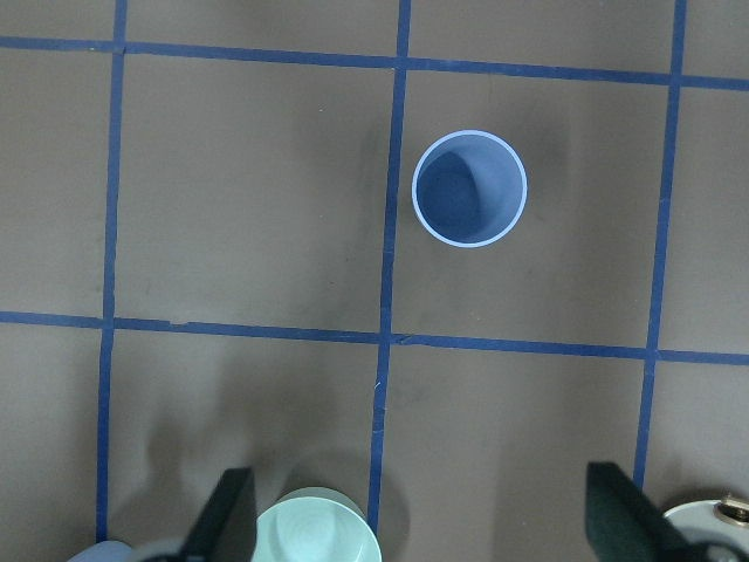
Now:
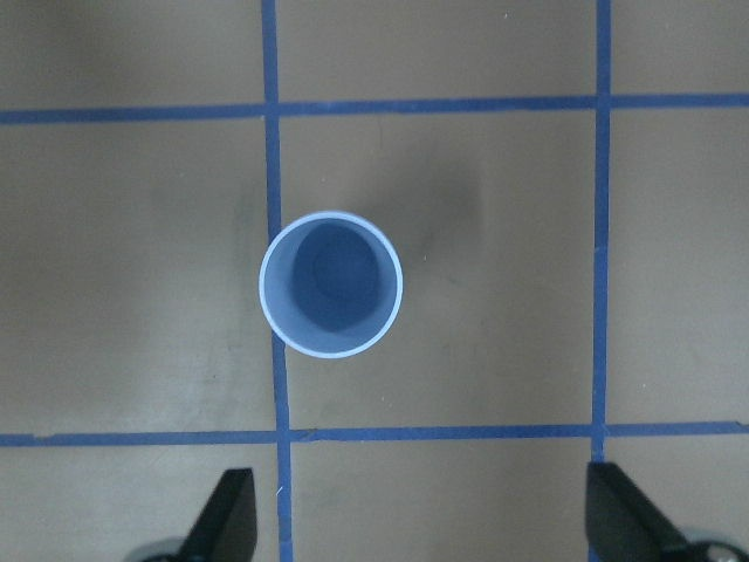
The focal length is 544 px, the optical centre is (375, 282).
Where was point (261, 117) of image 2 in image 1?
[392, 69]
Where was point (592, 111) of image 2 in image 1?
[666, 87]
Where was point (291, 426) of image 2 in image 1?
[392, 330]
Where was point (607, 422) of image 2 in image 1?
[660, 347]
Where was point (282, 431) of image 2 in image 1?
[384, 334]
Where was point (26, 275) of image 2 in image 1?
[182, 184]
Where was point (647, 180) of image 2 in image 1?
[706, 146]
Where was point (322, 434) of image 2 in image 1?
[417, 340]
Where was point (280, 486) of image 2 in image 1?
[378, 382]
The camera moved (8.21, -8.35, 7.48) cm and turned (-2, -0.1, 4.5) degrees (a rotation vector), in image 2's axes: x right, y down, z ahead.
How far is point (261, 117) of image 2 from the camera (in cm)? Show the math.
In image 1: (392, 69)
Lens distortion: small
Without the rotation = (392, 69) rotated by (2, 0.1, -4.5) degrees = (375, 46)
Disparity in x = 375 - 261 = 114 px
Pixels from centre = 375 - 375 = 0 px
Depth = (focal length · move right - pixels from centre · move ahead) / disparity = (544 · 8.21 - 0 · 7.48) / 114 = (4466.24 - 0) / 114 = 4466.24 / 114 = 39.2 cm
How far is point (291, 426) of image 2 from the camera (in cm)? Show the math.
In image 1: (392, 330)
Lens distortion: small
Without the rotation = (392, 330) rotated by (2, 0.1, -4.5) degrees = (396, 309)
Disparity in y = 309 - 426 = -117 px
Pixels from centre = 309 - 282 = 27 px
Depth = (focal length · move down - pixels from centre · move ahead) / disparity = (544 · (-8.35) - 27 · 7.48) / (-117) = (-4542.4 - 201.96) / (-117) = -4744.36 / (-117) = 40.6 cm
